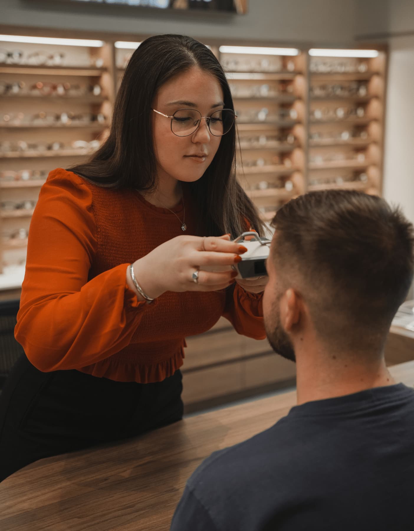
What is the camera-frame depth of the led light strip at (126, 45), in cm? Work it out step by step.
Opposite edges: (114, 44), (139, 45)
True size across the line of sight: about 18.1 cm
Size in the image = sqrt((139 - 114)^2 + (45 - 44)^2) = 25 px
Focal length: about 540 px
Distance from the camera = focal length * true size / size in the image = 540 * 18.1 / 25 = 391.0 cm
